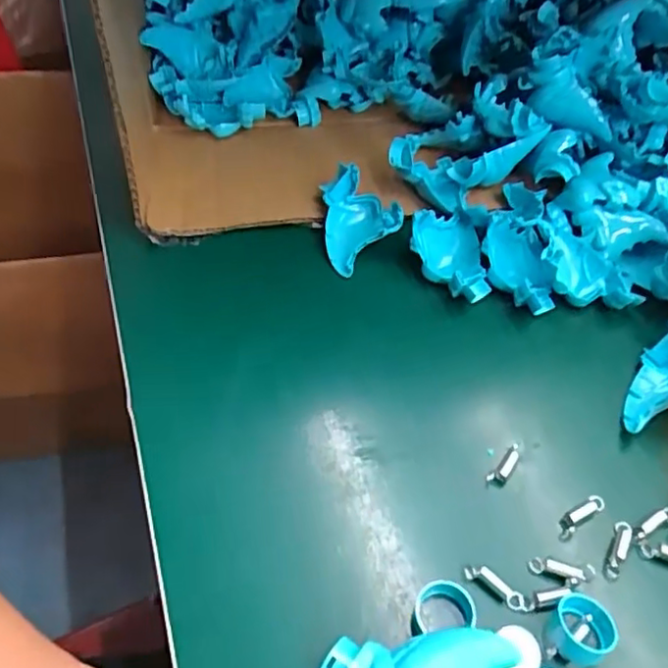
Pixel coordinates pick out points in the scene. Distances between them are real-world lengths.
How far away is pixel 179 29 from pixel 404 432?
1.246 ft

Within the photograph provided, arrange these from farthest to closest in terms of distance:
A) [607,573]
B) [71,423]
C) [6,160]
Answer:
[6,160]
[71,423]
[607,573]

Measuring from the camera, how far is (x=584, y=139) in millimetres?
451

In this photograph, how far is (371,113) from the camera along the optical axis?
52.9 cm

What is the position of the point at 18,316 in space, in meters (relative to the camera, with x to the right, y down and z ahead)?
(-0.405, -0.024, 0.833)

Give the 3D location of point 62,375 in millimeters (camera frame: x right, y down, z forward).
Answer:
(-377, 56, 903)

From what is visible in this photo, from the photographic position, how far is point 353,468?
58.6 centimetres

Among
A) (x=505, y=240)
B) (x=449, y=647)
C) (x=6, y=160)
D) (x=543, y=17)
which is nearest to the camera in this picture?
(x=449, y=647)

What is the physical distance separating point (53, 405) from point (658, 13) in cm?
87.1

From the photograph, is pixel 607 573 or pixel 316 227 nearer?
pixel 607 573

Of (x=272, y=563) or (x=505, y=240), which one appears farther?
(x=272, y=563)

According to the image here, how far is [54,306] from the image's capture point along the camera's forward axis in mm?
823

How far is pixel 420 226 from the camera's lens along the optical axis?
1.324 ft

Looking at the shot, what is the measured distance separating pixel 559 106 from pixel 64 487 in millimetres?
844

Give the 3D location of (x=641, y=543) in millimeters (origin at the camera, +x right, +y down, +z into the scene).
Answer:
(146, 100, 303)

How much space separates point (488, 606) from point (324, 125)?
15.43 inches

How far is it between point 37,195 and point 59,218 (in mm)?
55

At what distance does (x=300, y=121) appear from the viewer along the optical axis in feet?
1.692

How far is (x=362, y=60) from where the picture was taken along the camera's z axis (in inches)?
20.52

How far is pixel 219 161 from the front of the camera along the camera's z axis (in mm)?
527

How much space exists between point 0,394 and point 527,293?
795 mm

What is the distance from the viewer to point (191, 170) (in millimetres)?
534

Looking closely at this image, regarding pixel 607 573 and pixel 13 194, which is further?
pixel 13 194
